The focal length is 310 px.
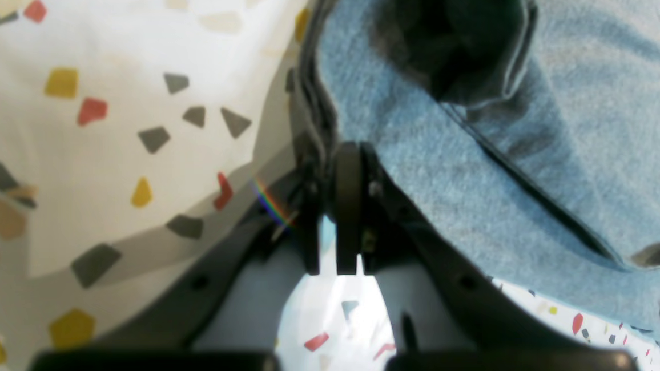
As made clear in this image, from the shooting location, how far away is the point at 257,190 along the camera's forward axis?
0.11m

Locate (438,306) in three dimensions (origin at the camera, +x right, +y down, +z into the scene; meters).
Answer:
(0.022, 0.024, 0.061)

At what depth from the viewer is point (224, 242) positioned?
0.248ft

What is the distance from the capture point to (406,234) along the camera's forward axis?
7.7 cm

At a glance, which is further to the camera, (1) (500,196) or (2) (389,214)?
(1) (500,196)

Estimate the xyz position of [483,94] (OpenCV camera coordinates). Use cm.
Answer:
(6.2, -3.7, 12.3)

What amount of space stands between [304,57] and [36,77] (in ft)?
0.24

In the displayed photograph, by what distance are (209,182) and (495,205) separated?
0.418 feet

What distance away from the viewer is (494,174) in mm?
145

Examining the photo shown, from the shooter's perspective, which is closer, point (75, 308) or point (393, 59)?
point (75, 308)

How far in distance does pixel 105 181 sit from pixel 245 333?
0.193 feet

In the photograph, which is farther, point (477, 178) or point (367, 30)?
point (477, 178)

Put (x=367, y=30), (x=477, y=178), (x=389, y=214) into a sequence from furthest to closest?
(x=477, y=178) > (x=367, y=30) > (x=389, y=214)

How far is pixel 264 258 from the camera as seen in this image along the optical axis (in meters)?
0.08

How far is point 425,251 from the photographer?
71 mm

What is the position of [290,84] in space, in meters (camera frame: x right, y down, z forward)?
(-0.014, -0.035, 0.108)

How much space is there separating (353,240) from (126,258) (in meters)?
0.07

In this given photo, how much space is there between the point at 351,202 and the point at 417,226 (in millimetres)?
22

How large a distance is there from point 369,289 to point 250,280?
0.07 m

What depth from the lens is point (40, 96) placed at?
8.1 centimetres

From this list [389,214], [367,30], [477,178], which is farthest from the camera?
[477,178]

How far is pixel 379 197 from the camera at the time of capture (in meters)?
0.09

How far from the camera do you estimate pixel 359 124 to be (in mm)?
113
